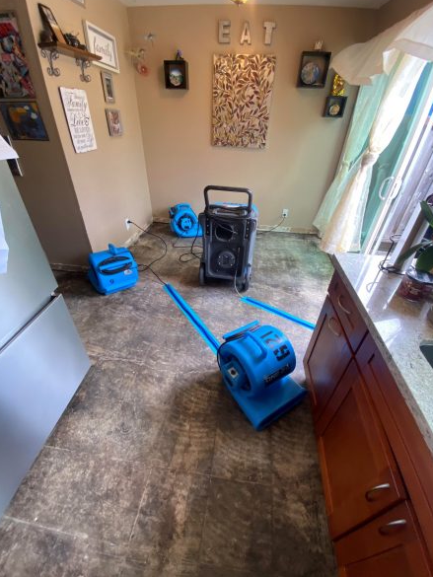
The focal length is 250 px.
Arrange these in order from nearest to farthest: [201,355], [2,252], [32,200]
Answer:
[2,252] → [201,355] → [32,200]

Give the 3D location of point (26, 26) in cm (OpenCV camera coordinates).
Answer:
(-121, -167, 161)

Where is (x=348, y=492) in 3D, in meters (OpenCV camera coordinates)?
(0.46, 0.72, 0.87)

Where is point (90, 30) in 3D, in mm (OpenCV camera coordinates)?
(-1044, -2136, 2093)

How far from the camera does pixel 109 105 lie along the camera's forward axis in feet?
8.22

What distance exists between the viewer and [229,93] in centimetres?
285

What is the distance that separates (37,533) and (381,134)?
135 inches

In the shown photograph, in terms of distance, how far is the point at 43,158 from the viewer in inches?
79.6

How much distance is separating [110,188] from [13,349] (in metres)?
2.13

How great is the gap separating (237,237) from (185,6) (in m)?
2.47

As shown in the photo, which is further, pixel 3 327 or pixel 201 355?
pixel 201 355

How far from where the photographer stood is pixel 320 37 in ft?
8.37

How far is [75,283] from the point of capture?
95.6 inches

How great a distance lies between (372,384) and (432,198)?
80 cm

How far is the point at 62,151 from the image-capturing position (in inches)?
78.0

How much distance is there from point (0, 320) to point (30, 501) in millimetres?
821

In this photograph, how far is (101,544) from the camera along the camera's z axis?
98 cm

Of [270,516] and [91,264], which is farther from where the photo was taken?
[91,264]

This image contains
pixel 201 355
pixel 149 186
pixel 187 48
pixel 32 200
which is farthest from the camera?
pixel 149 186

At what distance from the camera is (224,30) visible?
2.59m

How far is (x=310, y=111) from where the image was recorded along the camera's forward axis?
2.87m

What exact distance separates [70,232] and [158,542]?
7.73 ft

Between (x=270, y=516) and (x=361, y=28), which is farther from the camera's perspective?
(x=361, y=28)
